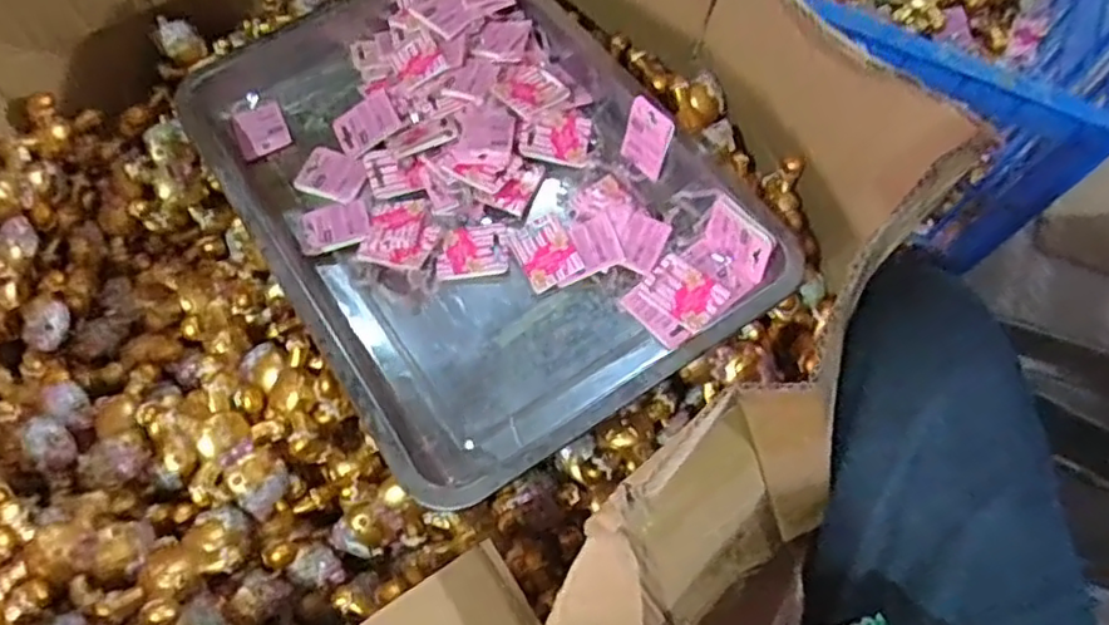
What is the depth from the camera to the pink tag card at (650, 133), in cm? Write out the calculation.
Edges: (638, 95), (653, 181)
Physical span across the view ≈ 7.3 cm
Apparent span = √((653 − 638)² + (181 − 95)²) = 87 px
Focal length ≈ 790 px
Depth = focal length × physical span ÷ apparent span = 790 × 7.3 ÷ 87 = 66.3 cm
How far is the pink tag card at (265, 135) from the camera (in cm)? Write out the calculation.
Edges: (236, 140), (286, 121)
Physical span across the view ≈ 4.9 cm
Apparent span = √((286 − 236)² + (140 − 121)²) = 53 px
Depth = focal length × physical span ÷ apparent span = 790 × 4.9 ÷ 53 = 73.0 cm
